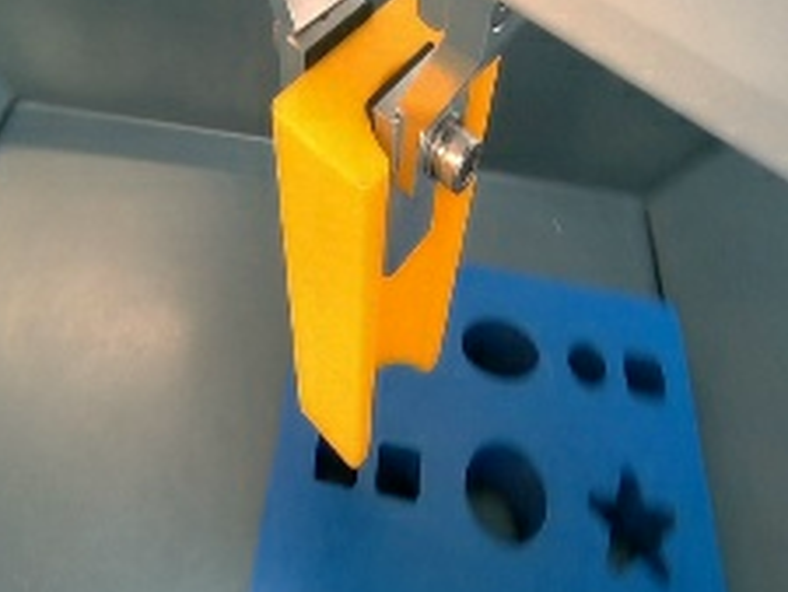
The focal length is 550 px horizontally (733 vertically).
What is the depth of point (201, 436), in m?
0.347
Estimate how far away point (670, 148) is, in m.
0.412
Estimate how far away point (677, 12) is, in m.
0.062
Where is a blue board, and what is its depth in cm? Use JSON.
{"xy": [523, 562], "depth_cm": 27.0}
